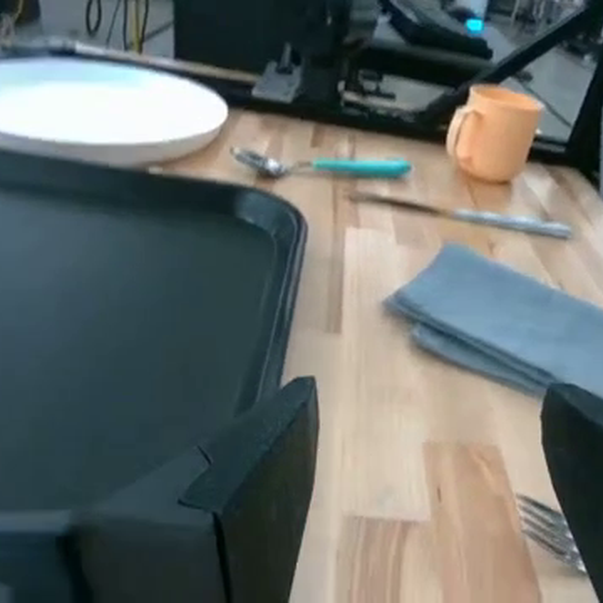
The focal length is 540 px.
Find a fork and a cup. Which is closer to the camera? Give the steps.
Fork: at (546, 528), depth ≈ 22.1 cm
Cup: at (498, 118), depth ≈ 44.5 cm
Depths: 22.1 < 44.5
Closer: fork
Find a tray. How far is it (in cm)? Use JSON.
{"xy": [69, 295], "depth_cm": 27.4}
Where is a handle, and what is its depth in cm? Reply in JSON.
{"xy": [374, 168], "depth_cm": 42.6}
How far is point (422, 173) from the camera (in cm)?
45.0
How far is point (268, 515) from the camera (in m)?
0.07
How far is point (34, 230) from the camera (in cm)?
30.9
